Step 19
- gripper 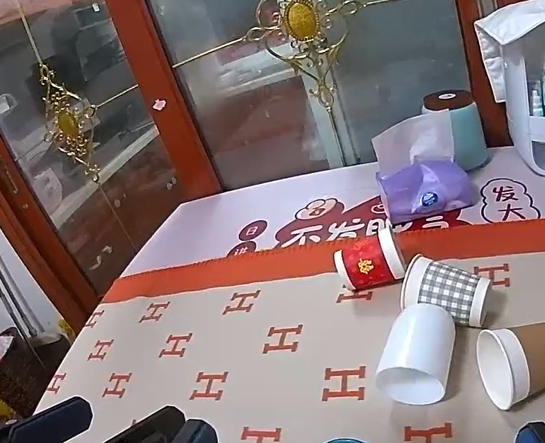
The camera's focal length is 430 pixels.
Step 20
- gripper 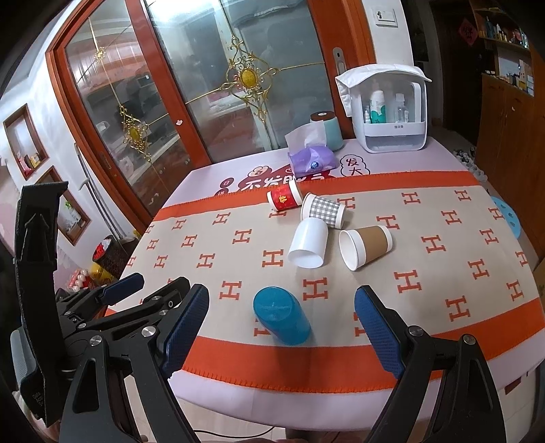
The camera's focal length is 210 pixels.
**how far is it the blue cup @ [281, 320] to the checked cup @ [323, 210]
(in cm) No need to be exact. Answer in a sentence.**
I'd say 26cm.

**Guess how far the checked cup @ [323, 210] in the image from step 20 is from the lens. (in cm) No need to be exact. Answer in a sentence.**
I'd say 43cm.

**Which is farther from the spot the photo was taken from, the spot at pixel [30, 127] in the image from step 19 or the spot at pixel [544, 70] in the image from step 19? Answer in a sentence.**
The spot at pixel [30, 127] in the image from step 19 is deeper.

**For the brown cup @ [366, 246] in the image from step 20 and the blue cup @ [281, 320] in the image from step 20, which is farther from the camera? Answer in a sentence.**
The brown cup is further away.

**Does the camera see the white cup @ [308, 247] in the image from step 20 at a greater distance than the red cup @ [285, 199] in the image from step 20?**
no

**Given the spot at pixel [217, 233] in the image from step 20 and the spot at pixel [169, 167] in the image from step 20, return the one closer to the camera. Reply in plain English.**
Closer: the spot at pixel [217, 233] in the image from step 20

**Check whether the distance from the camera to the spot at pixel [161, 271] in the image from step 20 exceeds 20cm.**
yes

